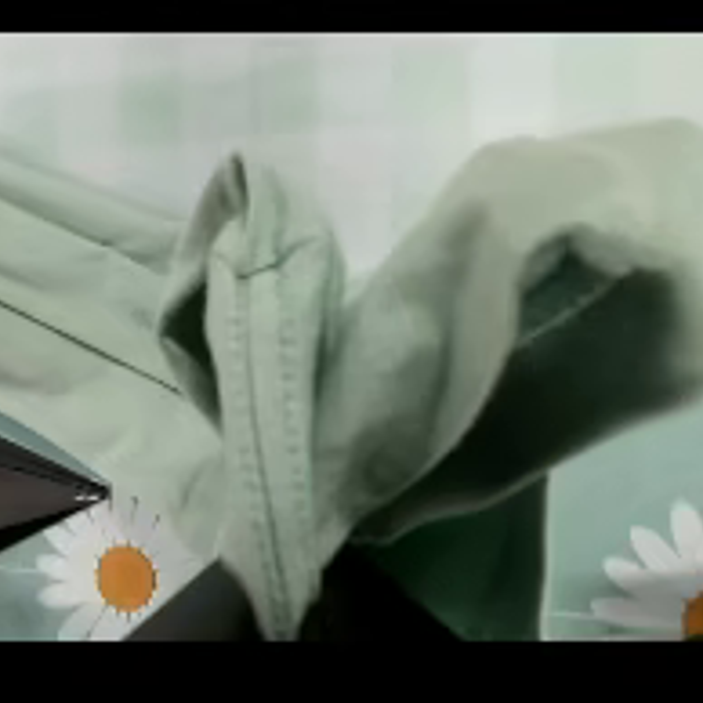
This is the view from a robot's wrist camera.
viewer distance to the surface at column 280, row 161 ... 46.0 cm
the surface at column 320, row 164 camera range ... 45.5 cm
camera-to-surface at column 454, row 99 distance ... 44.1 cm
camera depth of the surface at column 117, row 273 ... 45.9 cm
the surface at column 603, row 487 depth estimate ... 41.9 cm
depth reading for the surface at column 465, row 121 ... 43.9 cm
the surface at column 447, row 146 observed depth ... 44.1 cm
